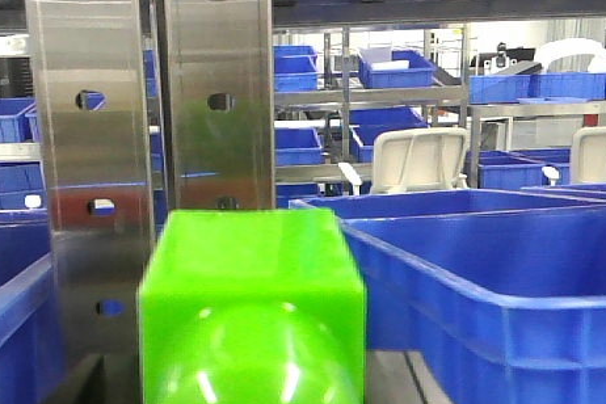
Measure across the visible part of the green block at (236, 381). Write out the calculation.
Physical size ≈ 3.3 cm
Opposite edges: (142, 381), (363, 381)
Size in pixels = 363 − 142 = 221 px
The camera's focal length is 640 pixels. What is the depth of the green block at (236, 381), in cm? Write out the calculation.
Depth = focal length × physical size / size in pixels = 640 × 3.3 / 221 = 9.6 cm
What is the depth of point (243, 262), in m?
0.10
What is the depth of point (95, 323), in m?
0.29
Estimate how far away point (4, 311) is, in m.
0.27
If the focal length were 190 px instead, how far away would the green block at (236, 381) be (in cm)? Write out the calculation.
Depth = focal length × physical size / size in pixels = 190 × 3.3 / 221 = 2.8 cm
